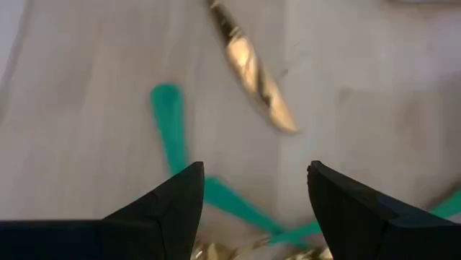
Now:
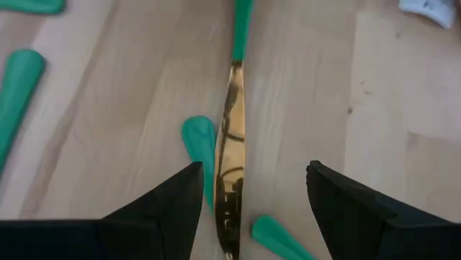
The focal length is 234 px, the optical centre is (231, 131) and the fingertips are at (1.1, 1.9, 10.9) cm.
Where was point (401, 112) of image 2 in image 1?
[333, 70]
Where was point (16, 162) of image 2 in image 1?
out of view
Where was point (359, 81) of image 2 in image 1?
[292, 44]
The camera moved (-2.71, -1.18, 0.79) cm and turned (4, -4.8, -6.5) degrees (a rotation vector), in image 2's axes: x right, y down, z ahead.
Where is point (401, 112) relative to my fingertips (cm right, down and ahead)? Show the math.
Match in image 1: (333, 70)
Lens distortion: small
Corrected for the turn = (333, 70) rotated by (-4, 4.8, 6.5) degrees = (361, 98)
Parallax in x = 361 - 401 = -40 px
Pixels from centre = 361 - 231 = 130 px
Depth = (focal length × move right - pixels from centre × move ahead) / parallax = (234 × (-2.71) - 130 × 0.79) / (-40) = (-634.14 - 102.7) / (-40) = -736.84 / (-40) = 18.4 cm
Right of the camera ≈ 13.6 cm
Down from the camera ≈ -1.5 cm
From the fingertips = (right, down, depth) - fingertips = (13.6, -1.5, 18.4) - (1.1, 1.9, 10.9) = (12.5, -3.4, 7.5) cm
Would closing now pinch that exact spot? no
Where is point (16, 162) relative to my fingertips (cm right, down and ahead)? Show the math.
Match in image 1: out of view, so can't triangulate
Estimated depth ≈ 14.5 cm
Right of the camera ≈ -13.5 cm
Down from the camera ≈ 2.0 cm
From the fingertips = (right, down, depth) - fingertips = (-13.5, 2.0, 14.5) - (1.1, 1.9, 10.9) = (-14.6, 0.1, 3.6) cm
Would closing now pinch that exact spot? no
